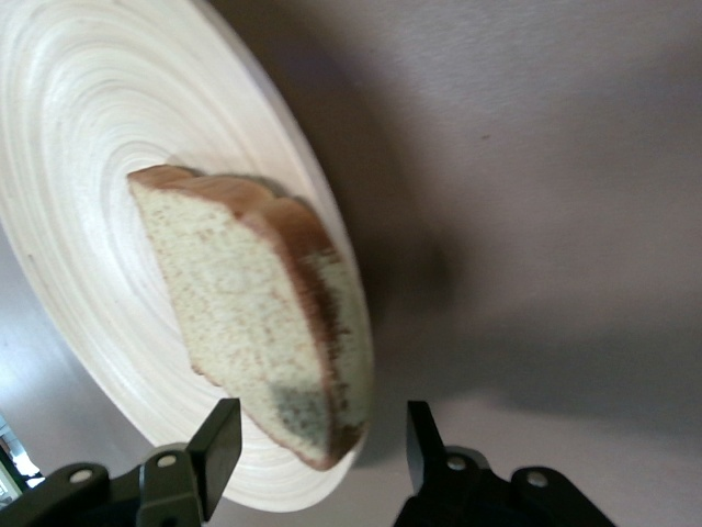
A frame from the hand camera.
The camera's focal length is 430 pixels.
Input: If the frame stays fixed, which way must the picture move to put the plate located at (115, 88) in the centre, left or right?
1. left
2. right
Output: 2. right
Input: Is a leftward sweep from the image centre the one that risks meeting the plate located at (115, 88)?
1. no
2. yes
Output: 2. yes
